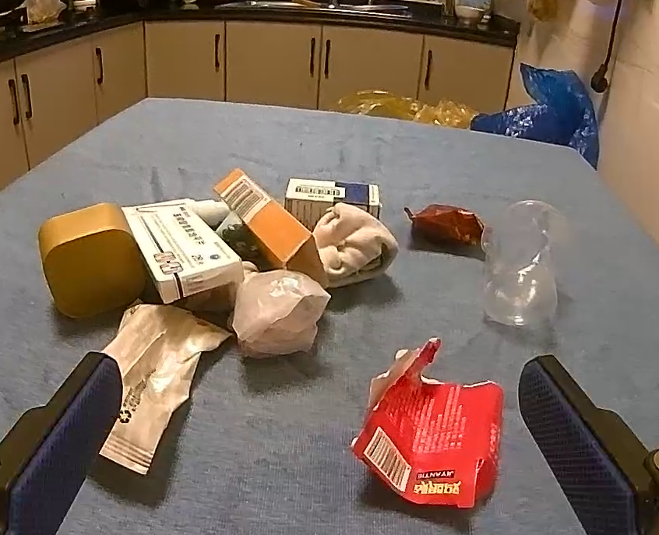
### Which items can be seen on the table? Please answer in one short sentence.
The table holds several cartons, a tan rounded container, wrappers, a crumpled plastic bag, a rolled cloth and a clear plastic container.

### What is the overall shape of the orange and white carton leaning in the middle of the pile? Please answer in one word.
Rectangular

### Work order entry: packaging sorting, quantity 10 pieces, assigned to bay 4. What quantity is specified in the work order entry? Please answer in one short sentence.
The specified quantity is 10 pieces.

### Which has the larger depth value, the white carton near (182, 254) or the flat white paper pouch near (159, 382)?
The white carton is deeper.

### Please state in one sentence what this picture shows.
The picture shows assorted packaging and small items scattered on a cloth-covered table in a kitchen, with dark gripper fingers at the lower left and right edges.

